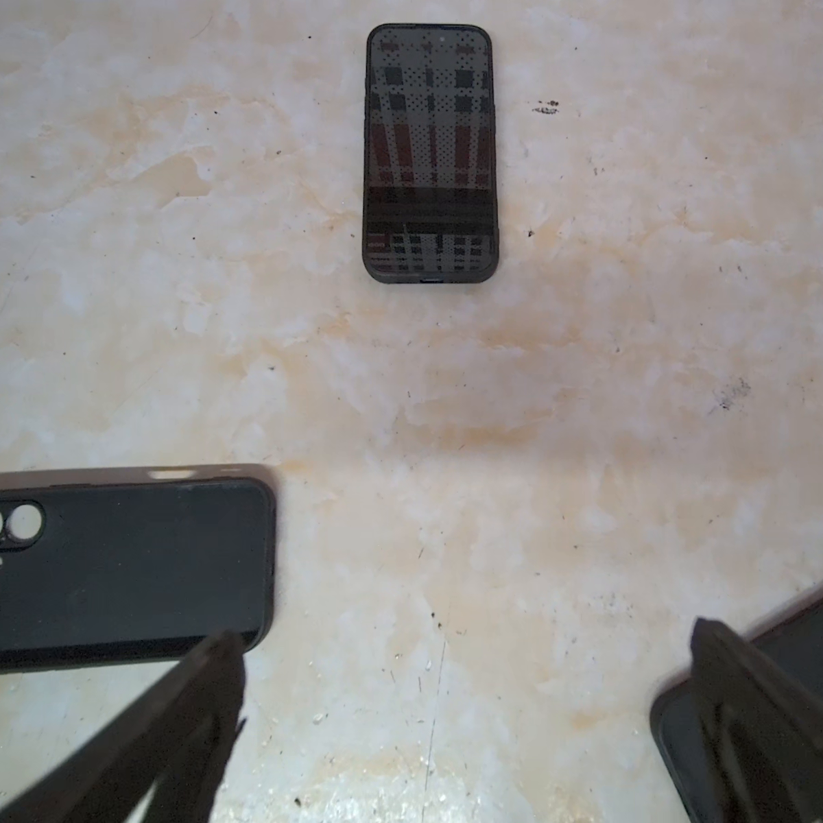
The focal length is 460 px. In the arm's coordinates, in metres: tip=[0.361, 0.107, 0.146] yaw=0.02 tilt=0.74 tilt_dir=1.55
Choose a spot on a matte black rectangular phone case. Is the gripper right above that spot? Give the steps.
Matte black rectangular phone case: pixel (100, 577)
Where the gripper would land: (456, 593)
Offset right in the image: about -0.166 m
Offset up in the image: about 0.009 m
Image right, in the arm's axes = (cos(yaw), sin(yaw)) = (cos(0.02), sin(0.02)) = (1.000, 0.020)
Image up, in the arm's axes = (-sin(yaw), cos(yaw)) = (-0.020, 1.000)
Move = offset right * image right + offset up * image up = -0.166 * (1.000, 0.020) + 0.009 * (-0.020, 1.000) = (-0.166, 0.006) m
Target = tip + move = (0.361, 0.107) + (-0.166, 0.006) = (0.195, 0.113) m
Distance to move = sqrt((-0.166)^2 + 0.006^2) = 0.166 m
Lined up (within 0.02 m)? 0.166 >= 0.02, so no
